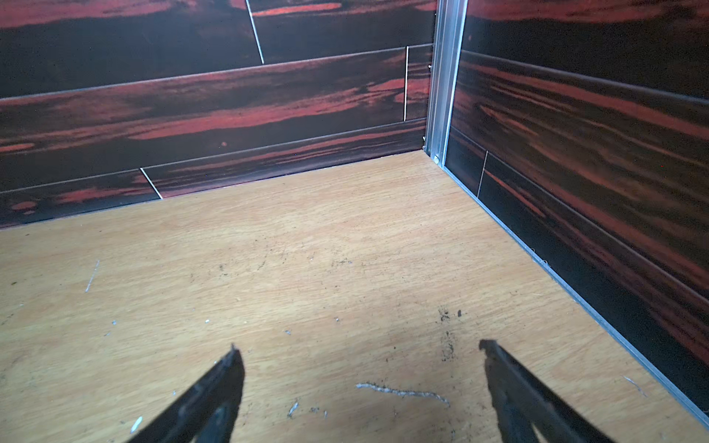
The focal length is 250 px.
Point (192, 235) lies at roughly 12.9 in from the camera.
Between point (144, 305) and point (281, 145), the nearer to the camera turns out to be point (144, 305).
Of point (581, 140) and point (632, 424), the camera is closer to point (632, 424).
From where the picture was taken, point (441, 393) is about 6.8 in away.
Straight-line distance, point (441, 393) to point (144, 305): 11.2 in.
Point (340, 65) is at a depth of 15.4 in.
